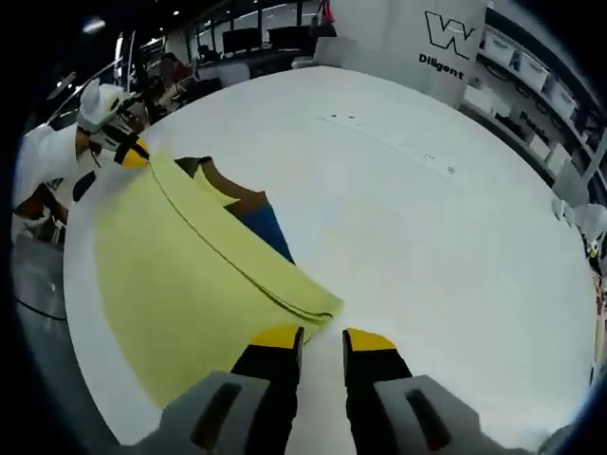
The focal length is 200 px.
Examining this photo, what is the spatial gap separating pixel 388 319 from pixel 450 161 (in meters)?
0.296

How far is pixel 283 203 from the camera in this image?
0.197 m

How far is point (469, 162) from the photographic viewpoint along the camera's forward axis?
281 mm

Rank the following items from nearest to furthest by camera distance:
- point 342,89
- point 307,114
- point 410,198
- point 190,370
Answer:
point 190,370, point 410,198, point 307,114, point 342,89

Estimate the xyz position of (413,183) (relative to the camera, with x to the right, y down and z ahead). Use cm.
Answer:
(12.6, -6.7, 22.6)

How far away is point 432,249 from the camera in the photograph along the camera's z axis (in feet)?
0.569

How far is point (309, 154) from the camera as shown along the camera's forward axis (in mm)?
247

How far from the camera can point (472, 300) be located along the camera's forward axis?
0.143 meters

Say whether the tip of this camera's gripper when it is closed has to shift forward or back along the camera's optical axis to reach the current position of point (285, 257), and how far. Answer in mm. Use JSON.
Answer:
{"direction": "forward", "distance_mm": 34}

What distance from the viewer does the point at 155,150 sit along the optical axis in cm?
27.8

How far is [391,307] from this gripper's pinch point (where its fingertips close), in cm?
5.2

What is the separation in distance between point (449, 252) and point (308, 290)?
0.147 m

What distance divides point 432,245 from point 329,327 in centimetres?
12.9

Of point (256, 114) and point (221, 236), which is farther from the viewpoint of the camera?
point (256, 114)

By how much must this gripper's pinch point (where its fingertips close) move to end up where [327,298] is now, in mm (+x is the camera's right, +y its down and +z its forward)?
(-2, -10, 14)

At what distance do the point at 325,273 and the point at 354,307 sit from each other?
36 mm

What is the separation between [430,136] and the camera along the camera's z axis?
1.029ft

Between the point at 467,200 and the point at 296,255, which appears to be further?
the point at 467,200

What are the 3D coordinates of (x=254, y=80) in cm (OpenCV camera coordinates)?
(-21.5, -56.3, 53.2)

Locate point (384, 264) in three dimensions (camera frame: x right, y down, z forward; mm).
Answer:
(60, 24, 164)

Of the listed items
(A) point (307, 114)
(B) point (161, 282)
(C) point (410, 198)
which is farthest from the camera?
(A) point (307, 114)

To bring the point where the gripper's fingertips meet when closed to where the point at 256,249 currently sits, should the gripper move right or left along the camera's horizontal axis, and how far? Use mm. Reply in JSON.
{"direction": "left", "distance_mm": 59}

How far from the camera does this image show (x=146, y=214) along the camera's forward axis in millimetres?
185

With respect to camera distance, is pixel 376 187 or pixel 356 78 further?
pixel 356 78

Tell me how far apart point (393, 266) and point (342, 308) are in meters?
0.058

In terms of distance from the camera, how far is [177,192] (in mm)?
198

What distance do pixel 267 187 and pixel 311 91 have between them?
15.19 inches
